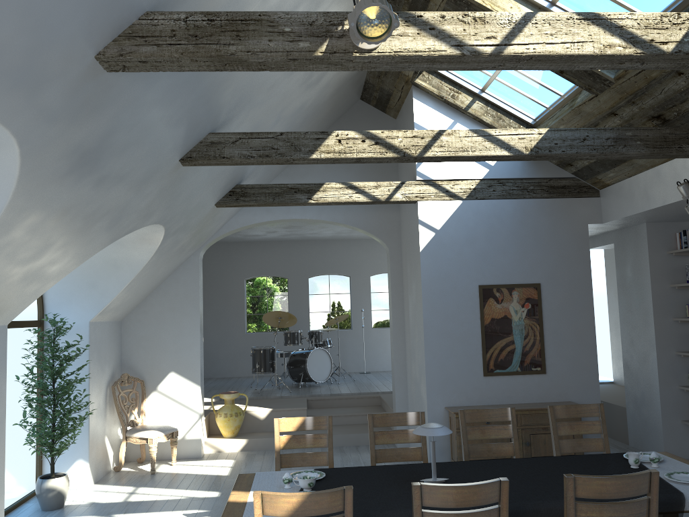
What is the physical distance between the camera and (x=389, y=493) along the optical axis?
3.53 meters

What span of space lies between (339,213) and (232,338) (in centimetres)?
586

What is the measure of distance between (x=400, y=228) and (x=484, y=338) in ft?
6.82

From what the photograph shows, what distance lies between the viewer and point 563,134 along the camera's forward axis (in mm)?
5107

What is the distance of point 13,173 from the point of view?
3196 millimetres

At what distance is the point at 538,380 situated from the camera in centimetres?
688

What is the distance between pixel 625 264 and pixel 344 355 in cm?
689

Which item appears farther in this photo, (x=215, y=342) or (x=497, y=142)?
(x=215, y=342)

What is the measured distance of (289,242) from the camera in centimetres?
1328

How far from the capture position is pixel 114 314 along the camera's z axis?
7.29 meters

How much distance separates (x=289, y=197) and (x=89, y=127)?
142 inches

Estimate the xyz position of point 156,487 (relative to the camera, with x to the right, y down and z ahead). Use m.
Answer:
(-2.04, 2.48, 6.47)

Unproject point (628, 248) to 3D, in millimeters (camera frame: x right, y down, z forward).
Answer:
(3591, -124, 7556)

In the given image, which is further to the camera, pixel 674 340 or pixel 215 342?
pixel 215 342

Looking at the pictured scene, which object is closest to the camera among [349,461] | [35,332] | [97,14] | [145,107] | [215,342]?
[97,14]

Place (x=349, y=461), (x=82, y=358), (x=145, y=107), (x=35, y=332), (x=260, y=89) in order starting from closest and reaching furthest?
(x=145, y=107) < (x=260, y=89) < (x=35, y=332) < (x=82, y=358) < (x=349, y=461)

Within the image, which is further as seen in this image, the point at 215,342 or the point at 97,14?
the point at 215,342

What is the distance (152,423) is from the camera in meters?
7.77

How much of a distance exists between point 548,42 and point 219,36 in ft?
5.47

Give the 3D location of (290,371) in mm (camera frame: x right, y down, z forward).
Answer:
(-994, 2068, 10950)

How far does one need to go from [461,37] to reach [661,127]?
304 cm

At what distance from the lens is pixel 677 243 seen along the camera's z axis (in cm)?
712

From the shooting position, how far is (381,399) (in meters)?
9.54
